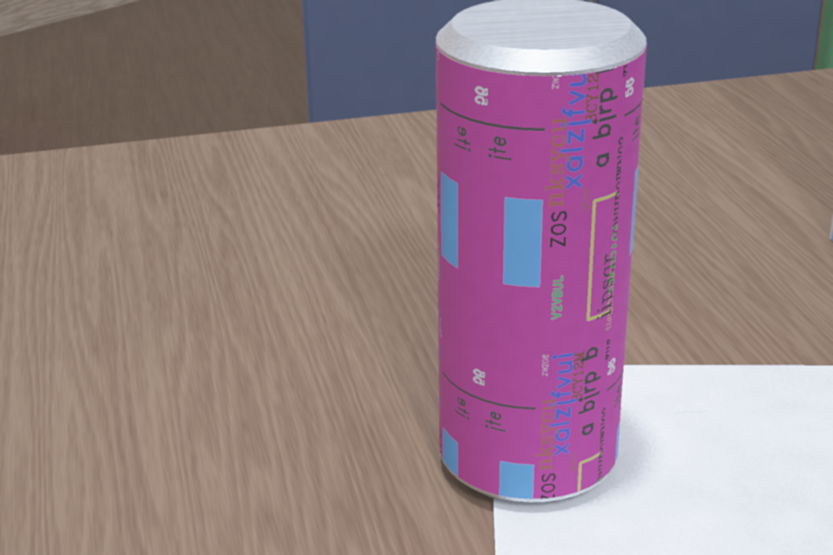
**Range to the can at pixel (534, 242), in m?**
0.325 m.

**Does the point at (46, 101) fall at a range of less than 2 m from the camera?**
Nope.

**How far is the point at (308, 211) from me, looking through this camera, in m?**
0.552 m.

**the camera and the point at (520, 298) more than 0.2 m apart?**
Yep.

**Measured from the camera, is the point at (561, 109) farther than the point at (67, 443)?**
Nope.

**Depth of the point at (626, 353) from the viewer, in m?**
0.444 m.

